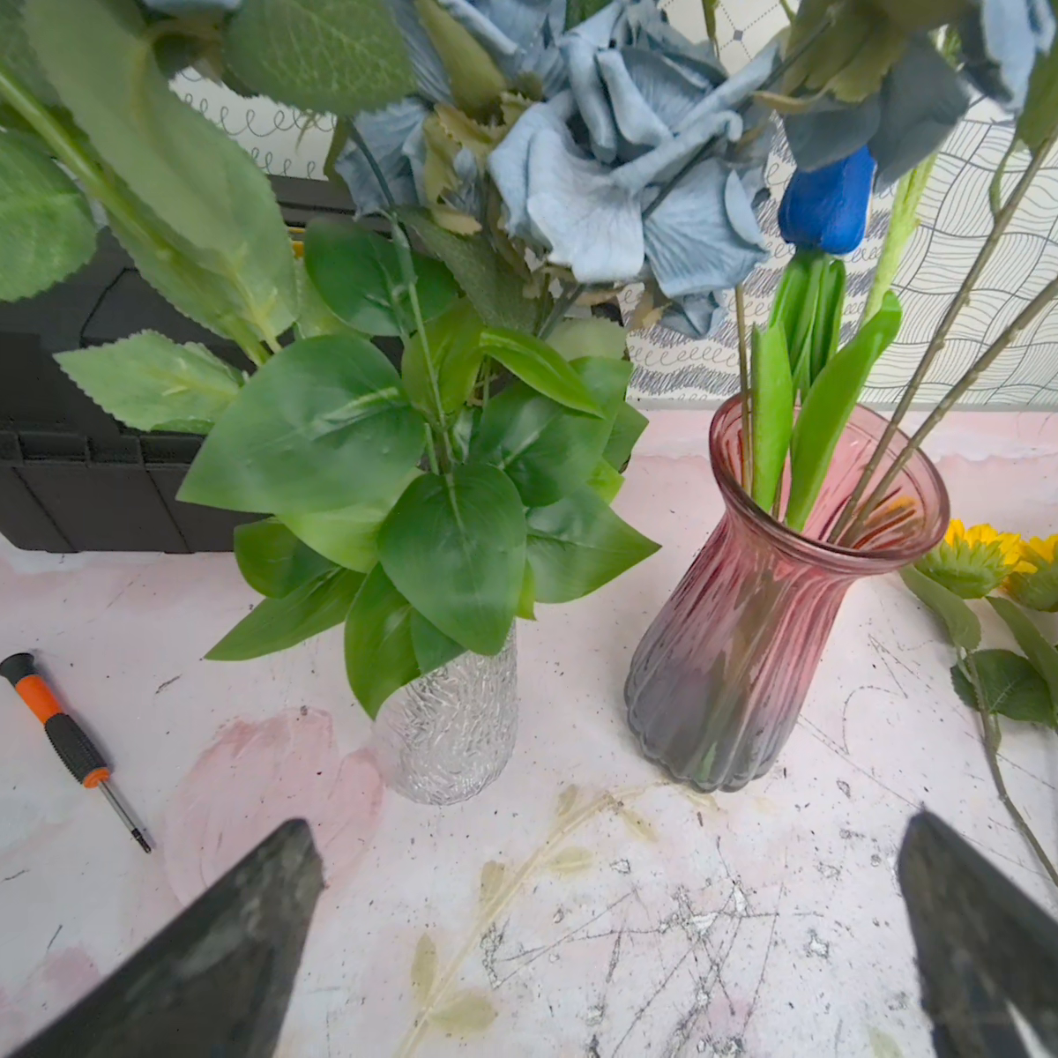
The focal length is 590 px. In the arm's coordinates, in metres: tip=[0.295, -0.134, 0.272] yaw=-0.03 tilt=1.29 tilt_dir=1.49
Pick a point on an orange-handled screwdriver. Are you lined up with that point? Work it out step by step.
Orange-handled screwdriver: pixel (68, 734)
Spot straight below the gripper: below the image
Offset right in the image ~ -0.260 m
Offset up in the image ~ 0.124 m
Image right, in the arm's axes = (cos(yaw), sin(yaw)) = (cos(-0.03), sin(-0.03)) = (1.000, -0.030)
Image up, in the arm's axes = (-sin(yaw), cos(yaw)) = (0.030, 1.000)
Move = offset right * image right + offset up * image up = -0.260 * (1.000, -0.030) + 0.124 * (0.030, 1.000) = (-0.256, 0.132) m
Goal = tip + move = (0.295, -0.134) + (-0.256, 0.132) = (0.039, -0.002) m
Distance to move = sqrt((-0.256)**2 + 0.132**2) = 0.288 m
Lined up (within 0.02 m)? 0.288 >= 0.02, so no
